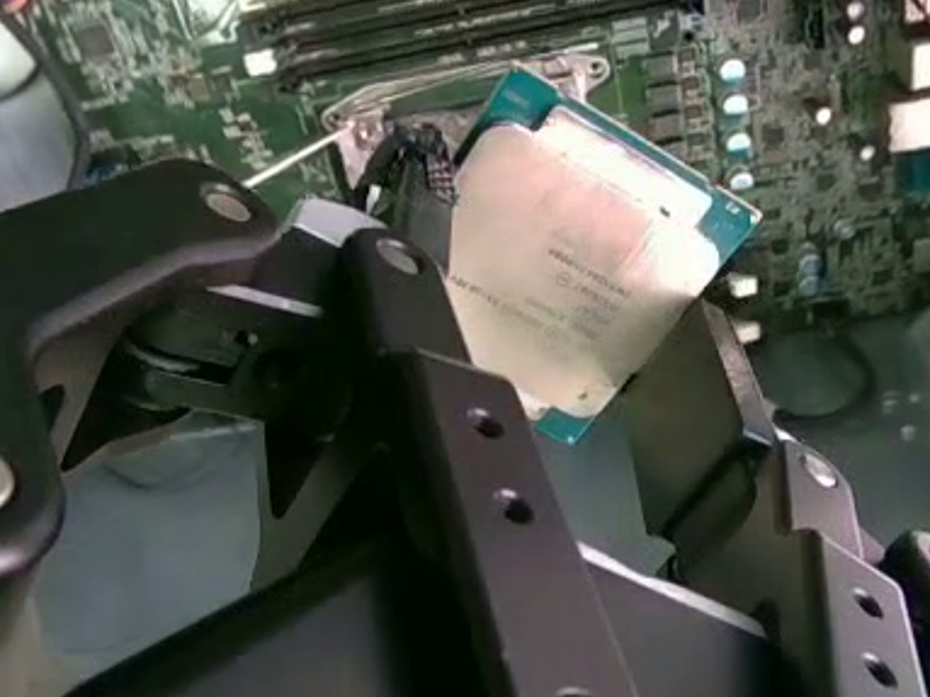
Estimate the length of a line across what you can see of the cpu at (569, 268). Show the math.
Actual size ≈ 4.2 cm
Opposite edges: (453, 197), (668, 329)
Size in the image = √((668 − 453)² + (329 − 197)²) = 252 px
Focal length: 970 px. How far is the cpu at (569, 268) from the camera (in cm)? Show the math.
Depth = focal length × actual size / size in the image = 970 × 4.2 / 252 = 16.2 cm
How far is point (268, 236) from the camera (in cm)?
10.9
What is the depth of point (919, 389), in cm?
31.9
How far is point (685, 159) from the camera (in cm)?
34.4
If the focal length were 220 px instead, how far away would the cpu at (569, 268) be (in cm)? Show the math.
Depth = focal length × actual size / size in the image = 220 × 4.2 / 252 = 3.7 cm
